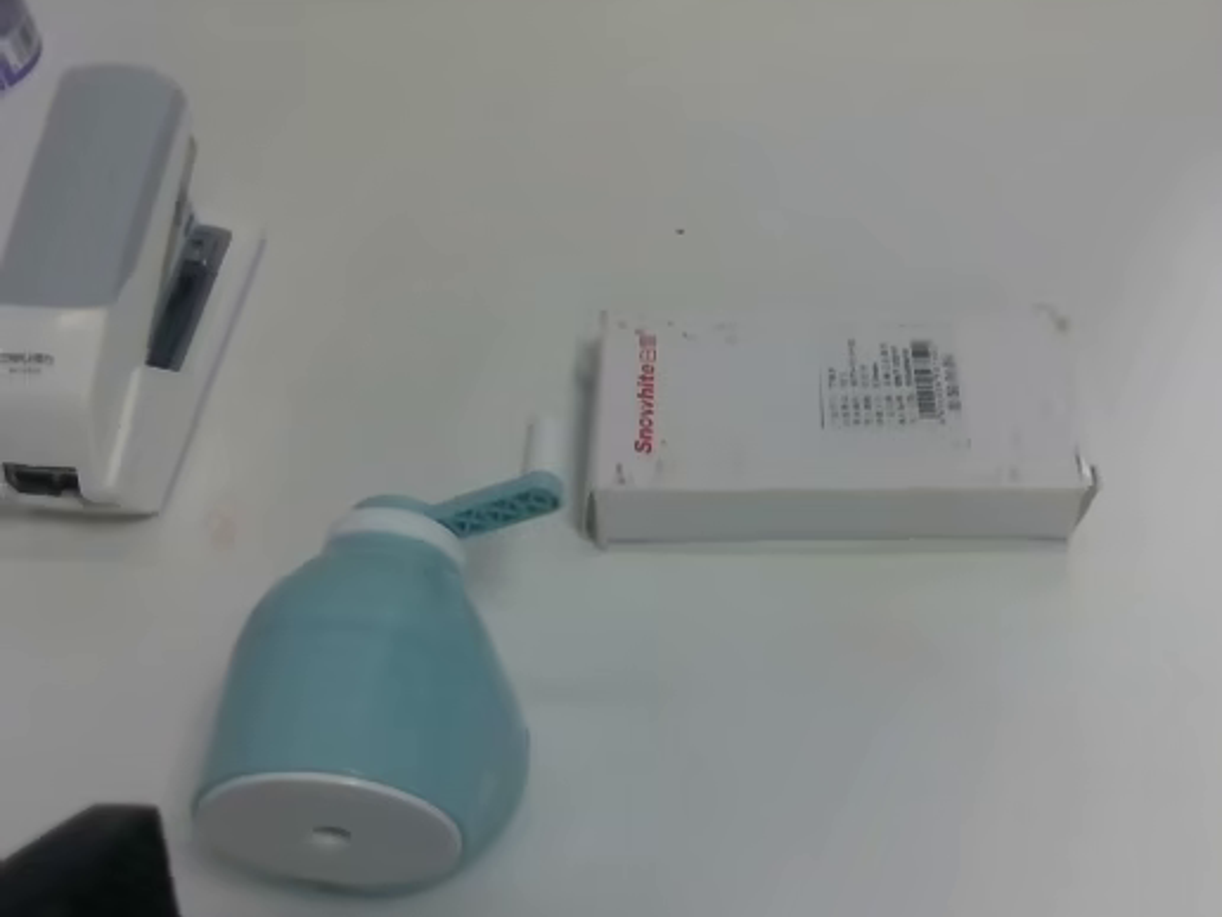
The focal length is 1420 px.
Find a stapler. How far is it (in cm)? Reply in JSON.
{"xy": [95, 254], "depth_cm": 41.7}
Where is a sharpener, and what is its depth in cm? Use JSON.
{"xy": [368, 716], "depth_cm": 31.7}
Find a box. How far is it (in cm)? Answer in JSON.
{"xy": [841, 422], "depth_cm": 44.6}
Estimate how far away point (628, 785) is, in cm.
40.2
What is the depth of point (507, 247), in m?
0.530
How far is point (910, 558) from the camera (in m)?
0.448
